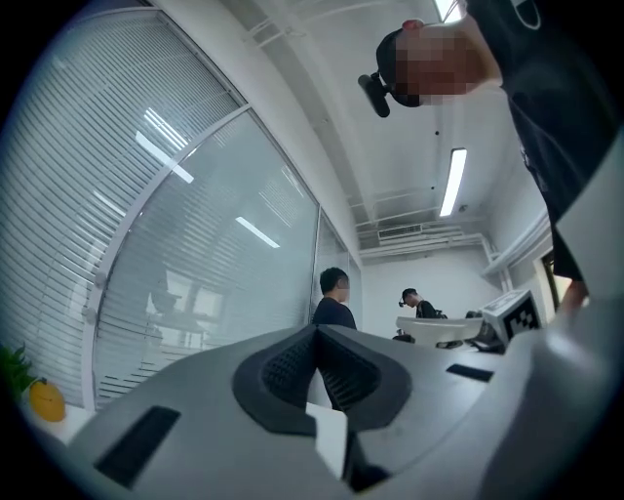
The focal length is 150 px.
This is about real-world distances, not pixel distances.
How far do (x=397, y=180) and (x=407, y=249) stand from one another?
144.9 centimetres

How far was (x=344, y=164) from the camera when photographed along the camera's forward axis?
2263 mm

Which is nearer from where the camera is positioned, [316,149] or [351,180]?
[316,149]

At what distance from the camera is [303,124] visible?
1550 mm

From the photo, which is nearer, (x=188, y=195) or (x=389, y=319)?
(x=188, y=195)

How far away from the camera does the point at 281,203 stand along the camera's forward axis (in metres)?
0.981

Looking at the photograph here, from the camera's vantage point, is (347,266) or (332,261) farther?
(347,266)

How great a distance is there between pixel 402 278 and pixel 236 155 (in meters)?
3.510

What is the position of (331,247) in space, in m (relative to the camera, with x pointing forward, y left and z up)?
(1.752, -0.223, 0.023)

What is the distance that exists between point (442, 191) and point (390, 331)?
9.713 feet

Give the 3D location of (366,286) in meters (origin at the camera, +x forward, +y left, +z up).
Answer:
(3.173, -1.193, -0.843)

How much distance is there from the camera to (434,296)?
251.7 centimetres

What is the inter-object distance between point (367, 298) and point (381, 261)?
955mm

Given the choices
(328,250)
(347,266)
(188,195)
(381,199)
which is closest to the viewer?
(188,195)

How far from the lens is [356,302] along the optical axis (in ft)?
8.216

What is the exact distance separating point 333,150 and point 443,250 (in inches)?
128.65

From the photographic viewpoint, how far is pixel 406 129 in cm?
152.5

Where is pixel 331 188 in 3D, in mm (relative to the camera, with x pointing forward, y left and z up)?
(2070, -259, 894)

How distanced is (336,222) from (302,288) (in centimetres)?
127.9

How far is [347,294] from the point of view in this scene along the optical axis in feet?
3.657

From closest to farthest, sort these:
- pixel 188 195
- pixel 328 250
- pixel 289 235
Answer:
pixel 188 195 < pixel 289 235 < pixel 328 250

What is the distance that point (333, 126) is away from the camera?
1.739m

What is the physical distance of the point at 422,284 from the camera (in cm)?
272.2
